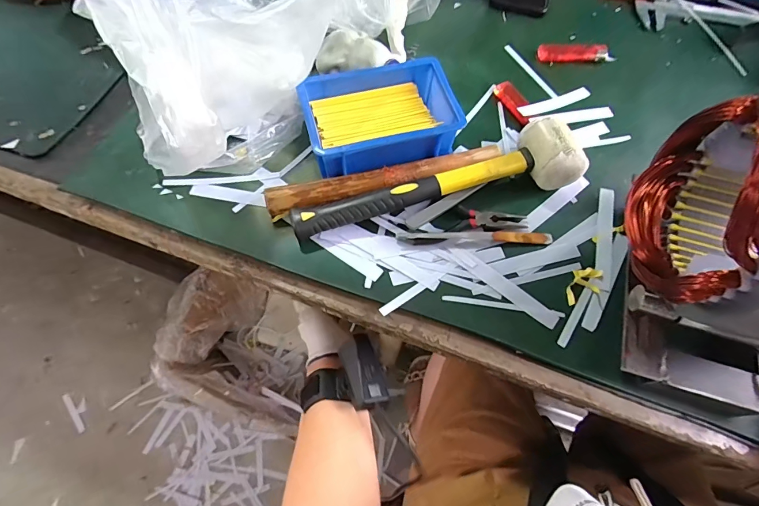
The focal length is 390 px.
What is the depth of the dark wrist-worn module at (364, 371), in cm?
37.3
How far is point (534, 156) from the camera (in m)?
0.350
